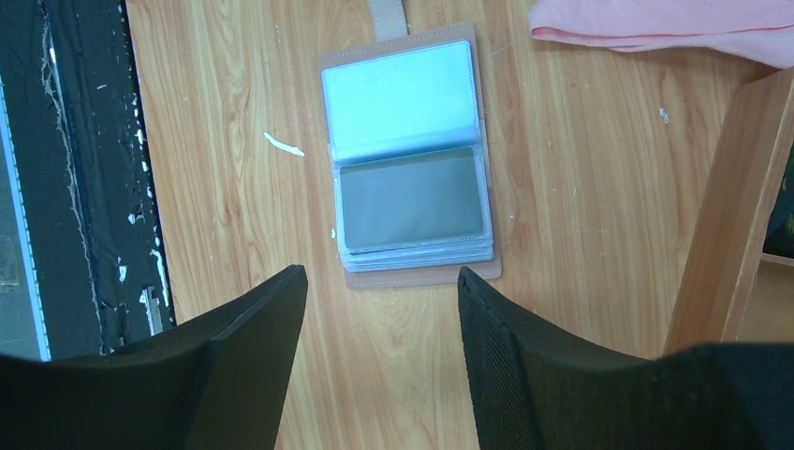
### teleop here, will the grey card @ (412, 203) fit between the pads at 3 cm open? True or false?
False

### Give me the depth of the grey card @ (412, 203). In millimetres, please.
248 mm

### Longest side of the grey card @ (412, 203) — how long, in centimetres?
8.7 cm

